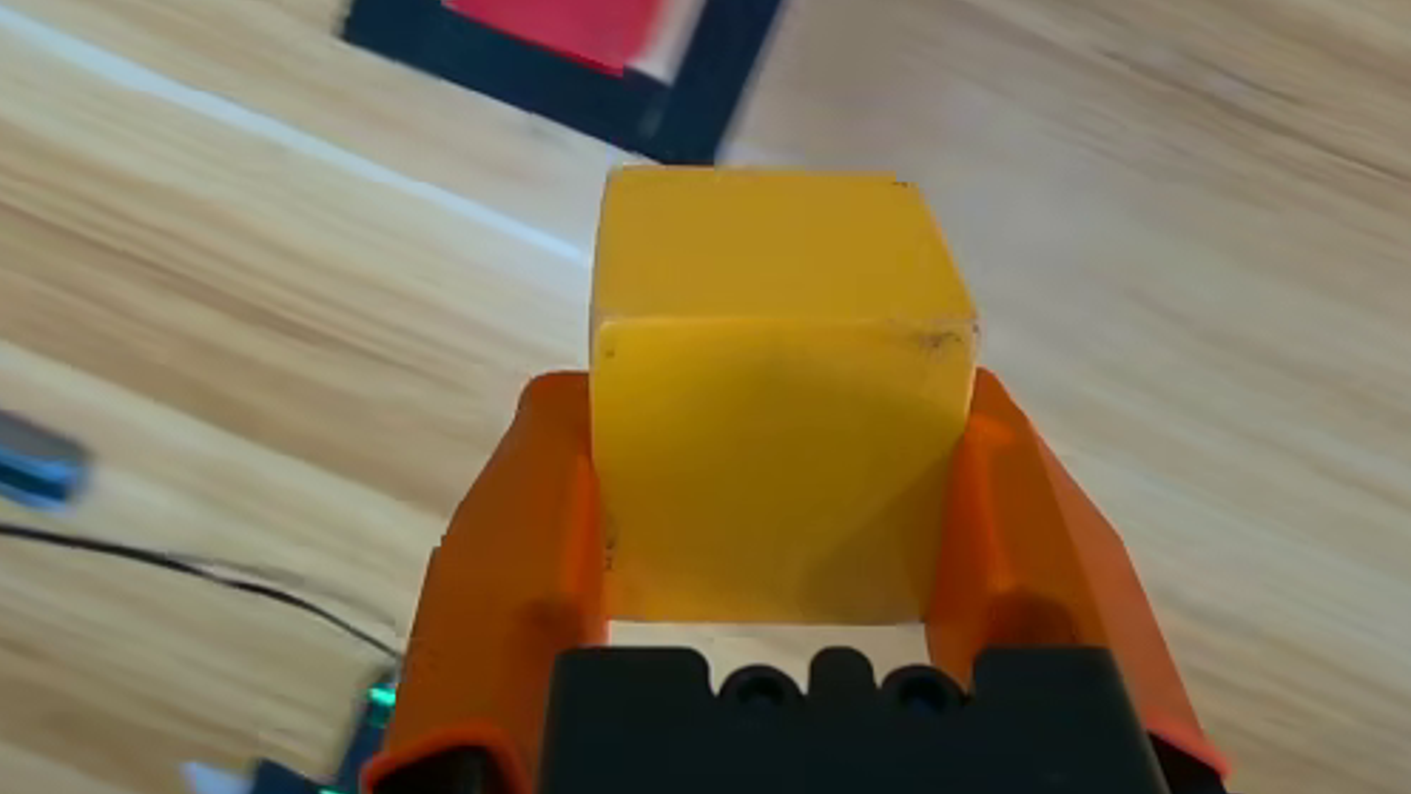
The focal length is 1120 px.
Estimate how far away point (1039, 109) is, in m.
0.27
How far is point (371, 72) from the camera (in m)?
0.28
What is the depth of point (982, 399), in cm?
12.8
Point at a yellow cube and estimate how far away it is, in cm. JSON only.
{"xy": [786, 334], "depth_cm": 11.6}
